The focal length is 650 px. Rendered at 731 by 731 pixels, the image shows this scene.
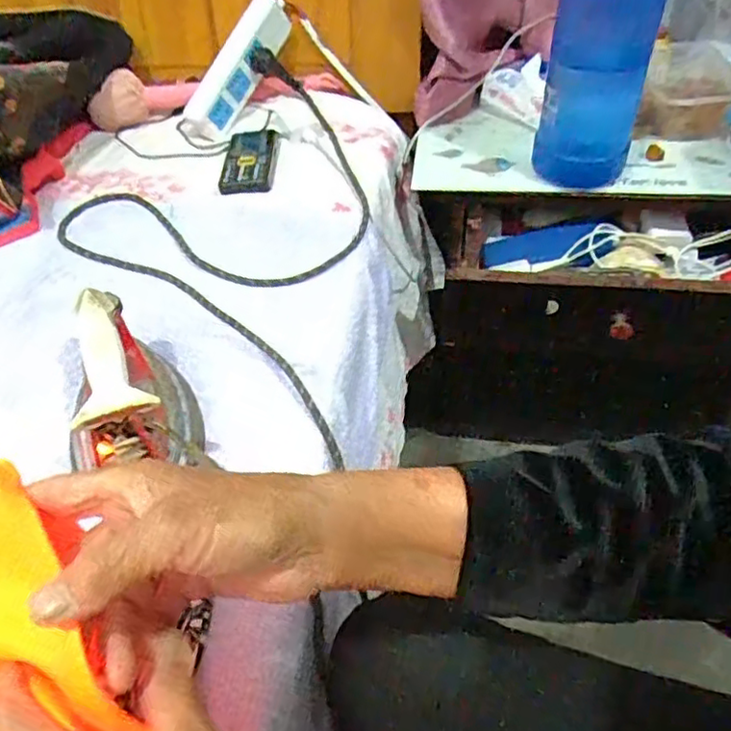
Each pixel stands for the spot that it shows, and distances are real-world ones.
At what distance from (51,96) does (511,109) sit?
0.56m

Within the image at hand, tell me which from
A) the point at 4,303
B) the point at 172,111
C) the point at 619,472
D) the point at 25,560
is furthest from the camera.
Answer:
the point at 172,111

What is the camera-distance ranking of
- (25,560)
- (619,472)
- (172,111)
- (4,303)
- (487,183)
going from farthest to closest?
(172,111) → (487,183) → (4,303) → (619,472) → (25,560)

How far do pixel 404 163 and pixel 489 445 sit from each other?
506mm

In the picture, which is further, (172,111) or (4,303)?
(172,111)

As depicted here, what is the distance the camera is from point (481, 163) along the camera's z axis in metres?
0.81

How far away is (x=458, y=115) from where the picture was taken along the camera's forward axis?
881mm

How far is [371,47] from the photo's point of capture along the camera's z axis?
0.97 m

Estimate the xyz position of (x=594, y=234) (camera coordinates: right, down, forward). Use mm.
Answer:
(274, -156, 783)

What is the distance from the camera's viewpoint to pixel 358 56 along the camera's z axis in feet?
3.26

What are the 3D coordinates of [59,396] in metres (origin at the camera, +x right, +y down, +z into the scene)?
(-0.251, 0.026, 0.526)

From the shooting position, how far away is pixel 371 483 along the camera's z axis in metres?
0.28

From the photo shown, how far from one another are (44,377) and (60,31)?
0.56m

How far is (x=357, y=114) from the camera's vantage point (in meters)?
0.85

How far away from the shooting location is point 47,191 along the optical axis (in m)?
0.73

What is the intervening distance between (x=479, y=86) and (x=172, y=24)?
16.21 inches

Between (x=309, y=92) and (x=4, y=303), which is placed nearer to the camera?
(x=4, y=303)

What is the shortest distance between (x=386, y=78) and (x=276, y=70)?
10.05 inches

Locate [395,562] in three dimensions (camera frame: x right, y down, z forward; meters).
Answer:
(0.013, 0.086, 0.280)

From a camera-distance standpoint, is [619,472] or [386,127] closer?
[619,472]

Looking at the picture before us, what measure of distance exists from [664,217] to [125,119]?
2.228ft

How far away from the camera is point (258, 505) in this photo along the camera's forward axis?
0.841 ft

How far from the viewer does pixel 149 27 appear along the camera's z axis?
0.86 metres
